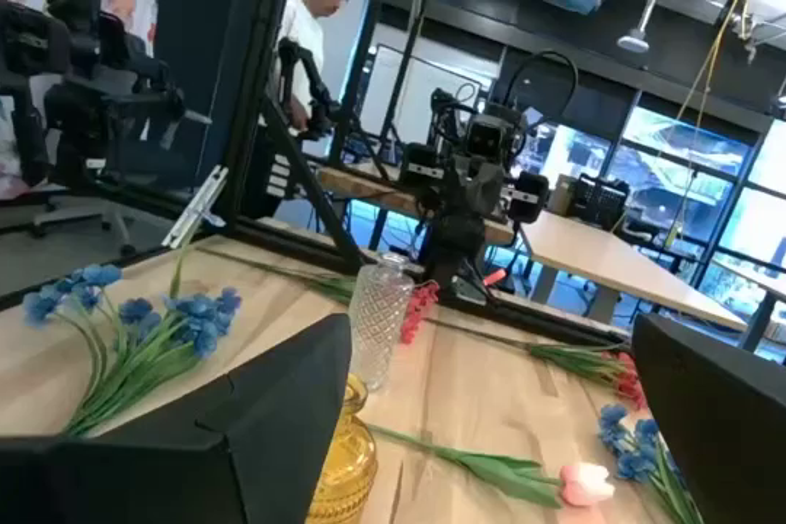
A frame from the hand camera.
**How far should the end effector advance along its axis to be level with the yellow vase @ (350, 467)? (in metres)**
around 0.080 m

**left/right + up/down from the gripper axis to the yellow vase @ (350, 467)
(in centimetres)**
6.2 cm to the left; 11.8 cm down

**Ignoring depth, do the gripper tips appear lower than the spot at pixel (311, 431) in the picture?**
no

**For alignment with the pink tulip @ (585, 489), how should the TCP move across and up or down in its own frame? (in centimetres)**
9.6 cm to the right; 26.1 cm down

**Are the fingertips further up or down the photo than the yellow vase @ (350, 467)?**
up

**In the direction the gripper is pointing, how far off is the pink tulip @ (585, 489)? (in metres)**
around 0.202 m

